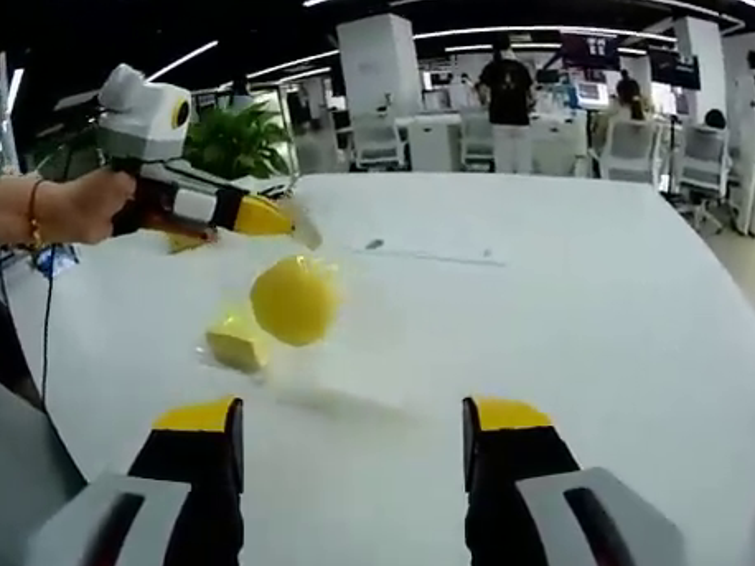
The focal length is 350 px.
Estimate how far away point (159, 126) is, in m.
0.23
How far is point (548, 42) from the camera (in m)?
4.57
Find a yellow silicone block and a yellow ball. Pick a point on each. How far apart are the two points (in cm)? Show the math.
Yellow silicone block: at (234, 337), depth ~ 38.2 cm
Yellow ball: at (292, 296), depth ~ 27.6 cm
Offset in the image plane ~ 11.0 cm
Depth offset = 38.2 - 27.6 = 10.6 cm
Total distance = sqrt(offset in the image plane**2 + depth offset**2) = sqrt(11.0**2 + 10.6**2) = 15.3 cm
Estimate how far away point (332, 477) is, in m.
0.24
